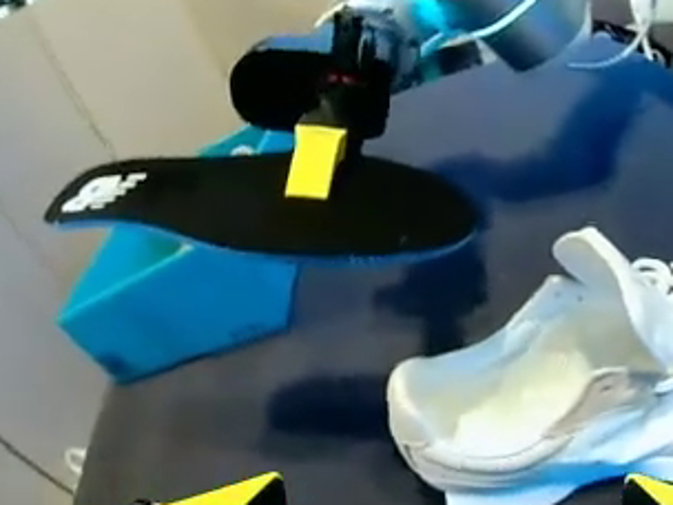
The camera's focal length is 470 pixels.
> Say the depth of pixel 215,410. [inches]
18.8 inches
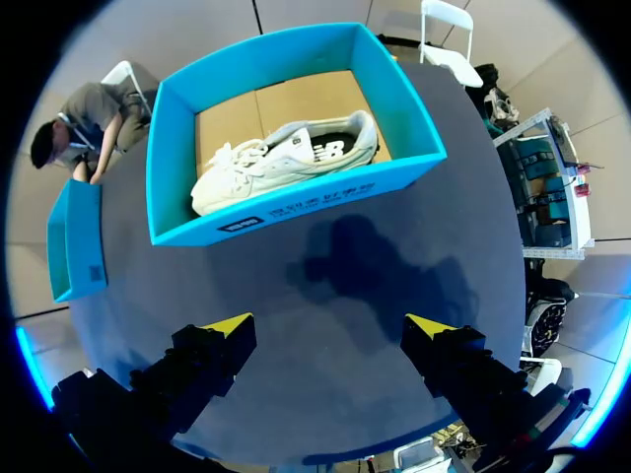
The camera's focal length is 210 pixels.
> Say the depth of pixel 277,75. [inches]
12.0 inches
